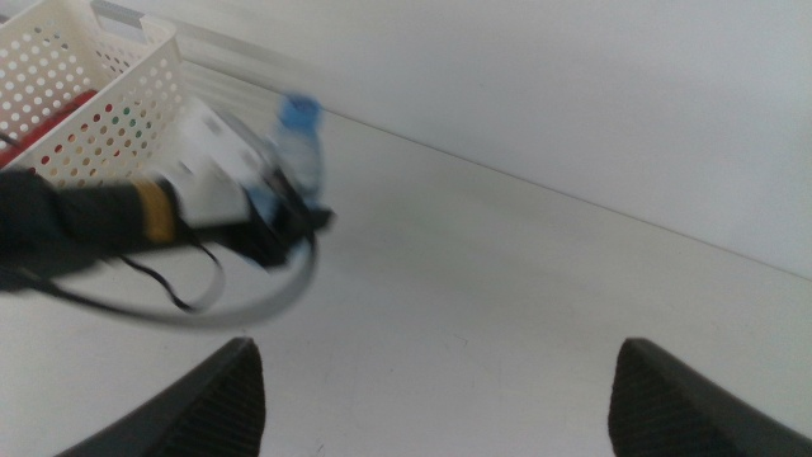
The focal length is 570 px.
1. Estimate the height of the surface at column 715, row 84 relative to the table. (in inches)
7.4 inches
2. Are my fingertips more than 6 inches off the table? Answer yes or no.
Yes
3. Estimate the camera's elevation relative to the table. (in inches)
19.3 inches
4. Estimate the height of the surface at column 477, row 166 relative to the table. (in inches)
0.0 inches
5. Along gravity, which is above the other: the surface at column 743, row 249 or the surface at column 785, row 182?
The surface at column 785, row 182
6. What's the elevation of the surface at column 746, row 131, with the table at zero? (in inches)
6.0 inches
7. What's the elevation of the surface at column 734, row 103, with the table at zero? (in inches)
6.9 inches
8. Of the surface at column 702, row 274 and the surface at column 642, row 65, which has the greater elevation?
The surface at column 642, row 65
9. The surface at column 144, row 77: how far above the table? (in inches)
5.7 inches
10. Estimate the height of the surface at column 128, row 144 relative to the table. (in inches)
3.6 inches
